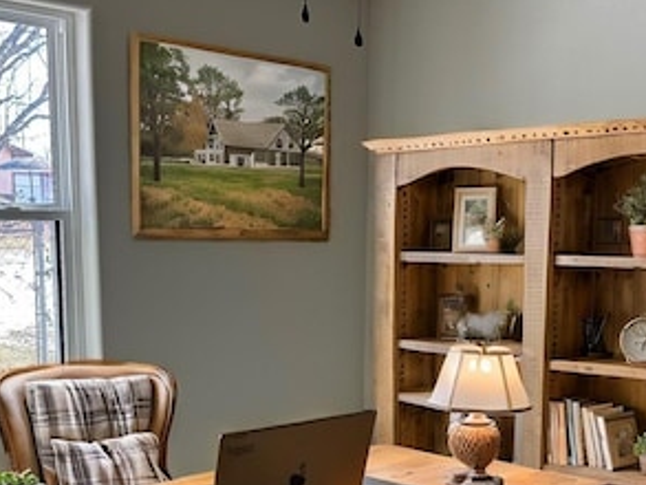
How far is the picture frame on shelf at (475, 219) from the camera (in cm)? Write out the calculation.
Opposite edges: (475, 186), (475, 252)
Real size ≈ 25.7 cm
Size in pixels = 252 − 186 = 66 px
Focal length ≈ 1080 px
Distance from the camera = focal length × real size ÷ size in pixels = 1080 × 25.7 ÷ 66 = 420.5 cm
